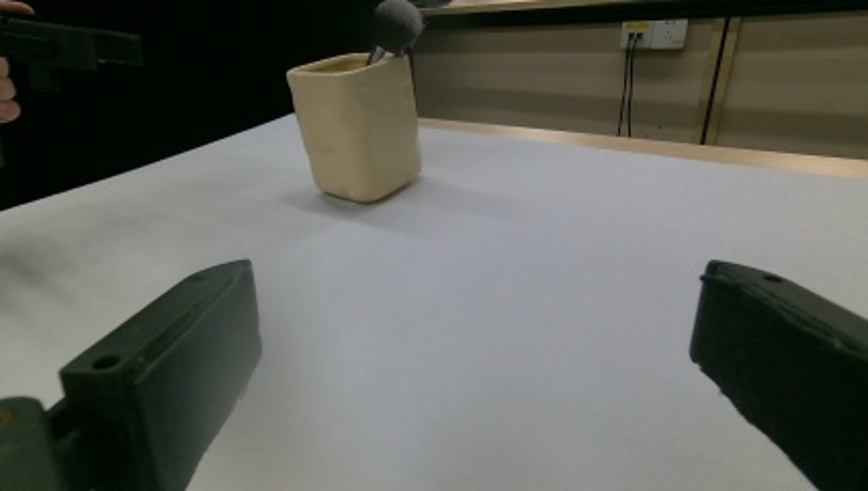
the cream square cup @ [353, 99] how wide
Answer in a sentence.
Side to side, the width of the cream square cup @ [353, 99] is about 98 millimetres.
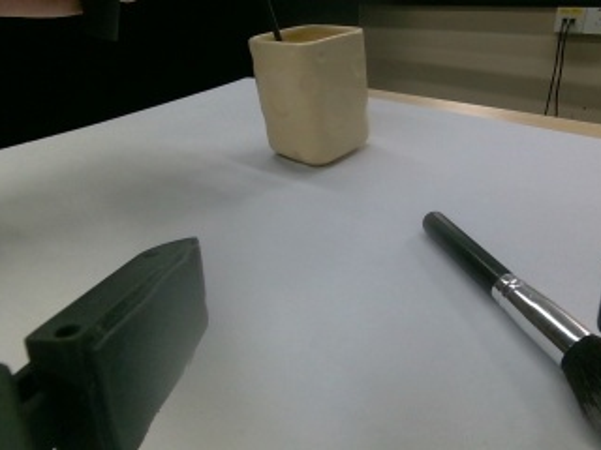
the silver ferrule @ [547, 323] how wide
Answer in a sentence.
Side to side, the width of the silver ferrule @ [547, 323] is about 19 millimetres.
